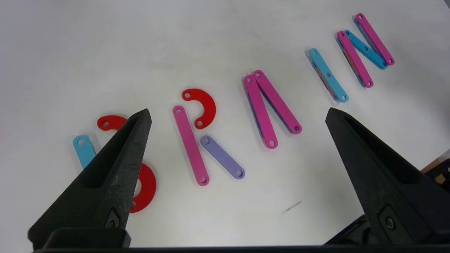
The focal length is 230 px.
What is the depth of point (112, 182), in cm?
7.9
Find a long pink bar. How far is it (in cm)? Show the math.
Pixel: (255, 97)
Edge pixels: (247, 75), (273, 148)
Span in the image = √((273 - 247)² + (148 - 75)²) = 77 px
Real span ≈ 13.0 cm
Depth = focal length · real span / span in the image = 230 · 13.0 / 77 = 38.8 cm
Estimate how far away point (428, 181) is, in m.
0.077
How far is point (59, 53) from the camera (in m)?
0.345
